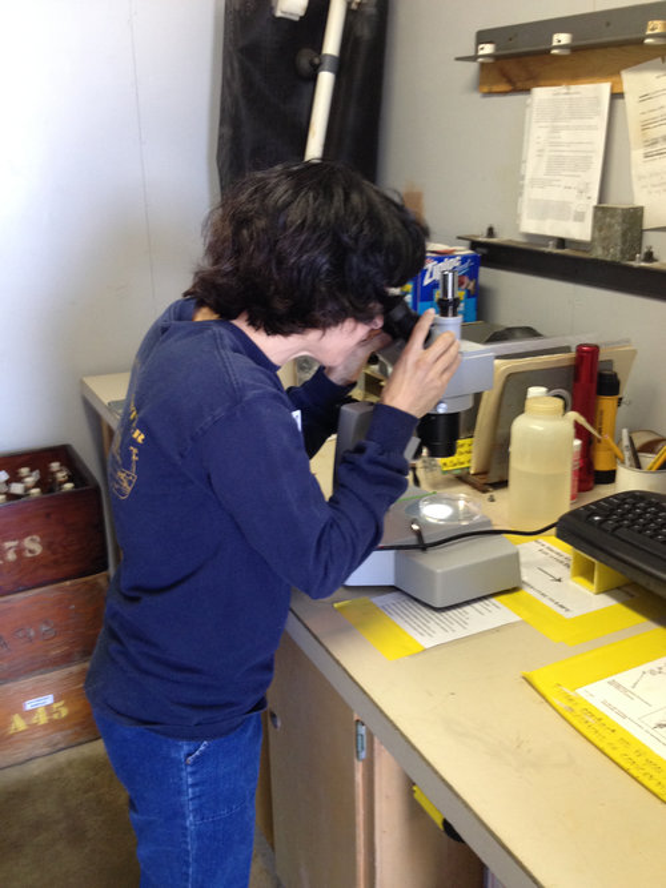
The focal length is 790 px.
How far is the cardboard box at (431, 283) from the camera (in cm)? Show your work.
Endpoints: (464, 247), (464, 323)
Real span ~ 17.6 cm
Apparent span = 323 - 247 = 76 px
Depth = focal length * real span / apparent span = 790 * 17.6 / 76 = 182.9 cm
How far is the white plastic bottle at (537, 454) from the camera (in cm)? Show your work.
Endpoints: (543, 395), (539, 528)
Real span ~ 21.6 cm
Apparent span = sqrt((543 - 539)**2 + (528 - 395)**2) = 133 px
Depth = focal length * real span / apparent span = 790 * 21.6 / 133 = 128.3 cm
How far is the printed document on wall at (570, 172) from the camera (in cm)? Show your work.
Endpoints: (570, 85), (553, 238)
Real span ~ 32.9 cm
Apparent span = sqrt((570 - 553)**2 + (238 - 85)**2) = 154 px
Depth = focal length * real span / apparent span = 790 * 32.9 / 154 = 168.8 cm
